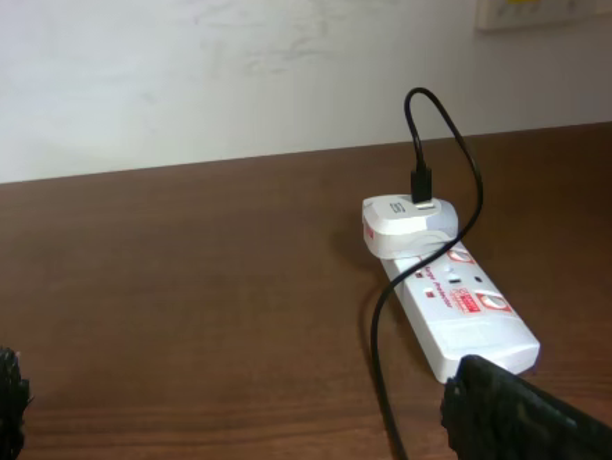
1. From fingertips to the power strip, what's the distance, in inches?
9.8 inches
